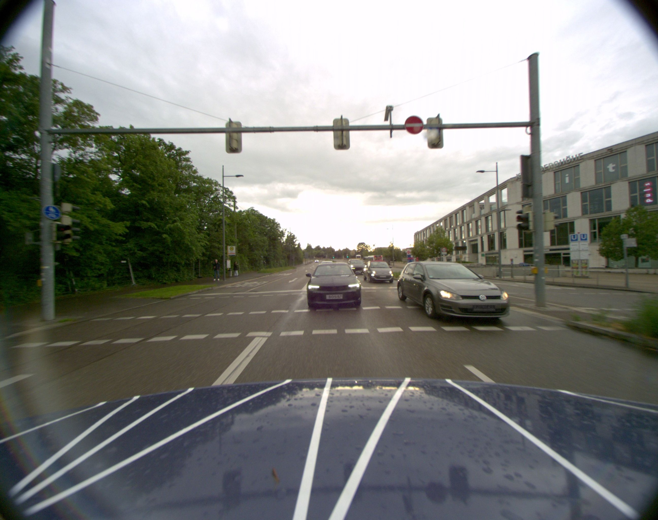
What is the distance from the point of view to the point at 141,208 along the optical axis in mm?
16051

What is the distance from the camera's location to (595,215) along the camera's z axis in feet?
103

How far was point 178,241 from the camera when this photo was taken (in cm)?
1737

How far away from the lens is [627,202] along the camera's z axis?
94.8 ft

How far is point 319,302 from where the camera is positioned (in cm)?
689

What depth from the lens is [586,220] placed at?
32218mm

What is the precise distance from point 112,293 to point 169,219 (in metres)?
6.14

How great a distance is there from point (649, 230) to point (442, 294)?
30420 mm

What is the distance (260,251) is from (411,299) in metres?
37.3

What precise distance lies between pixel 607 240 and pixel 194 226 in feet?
131

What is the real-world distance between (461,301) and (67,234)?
11.6 metres

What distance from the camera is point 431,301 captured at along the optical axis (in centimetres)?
585

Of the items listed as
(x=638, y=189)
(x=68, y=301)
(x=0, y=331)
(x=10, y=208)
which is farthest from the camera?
(x=638, y=189)

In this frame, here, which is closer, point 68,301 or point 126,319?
point 126,319

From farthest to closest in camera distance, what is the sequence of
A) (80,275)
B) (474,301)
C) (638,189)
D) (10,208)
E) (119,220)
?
1. (638,189)
2. (119,220)
3. (80,275)
4. (10,208)
5. (474,301)

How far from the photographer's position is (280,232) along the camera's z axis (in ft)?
189

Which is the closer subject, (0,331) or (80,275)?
(0,331)

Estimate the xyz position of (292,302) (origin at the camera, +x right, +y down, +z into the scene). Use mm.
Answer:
(-1553, 1617, 9442)

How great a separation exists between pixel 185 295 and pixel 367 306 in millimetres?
10052

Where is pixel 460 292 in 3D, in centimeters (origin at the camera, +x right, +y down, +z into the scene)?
(320, 73, 567)

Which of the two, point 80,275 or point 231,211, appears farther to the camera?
point 231,211

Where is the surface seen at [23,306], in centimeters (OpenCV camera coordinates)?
(-1255, 181, 945)

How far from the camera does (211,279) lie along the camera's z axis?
23013 mm
